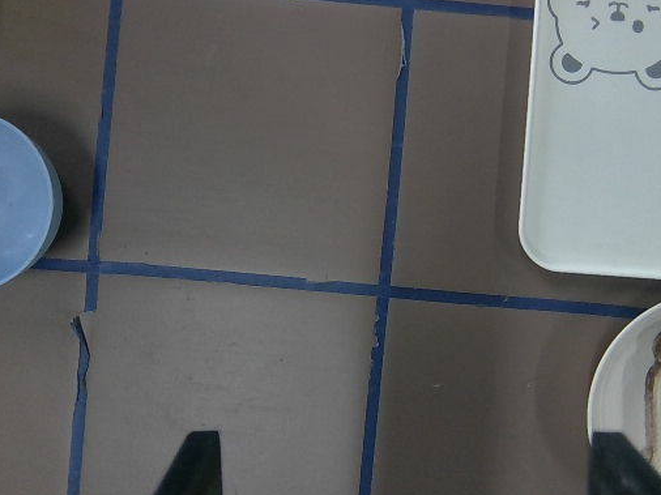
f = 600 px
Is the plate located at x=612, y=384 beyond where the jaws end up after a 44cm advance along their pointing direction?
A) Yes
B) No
B)
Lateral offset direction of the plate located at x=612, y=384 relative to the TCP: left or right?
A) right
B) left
A)
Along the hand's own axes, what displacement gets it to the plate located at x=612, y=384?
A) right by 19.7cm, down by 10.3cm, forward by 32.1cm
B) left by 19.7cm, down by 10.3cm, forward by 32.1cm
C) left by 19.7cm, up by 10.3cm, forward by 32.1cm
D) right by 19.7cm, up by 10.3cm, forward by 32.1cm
A)
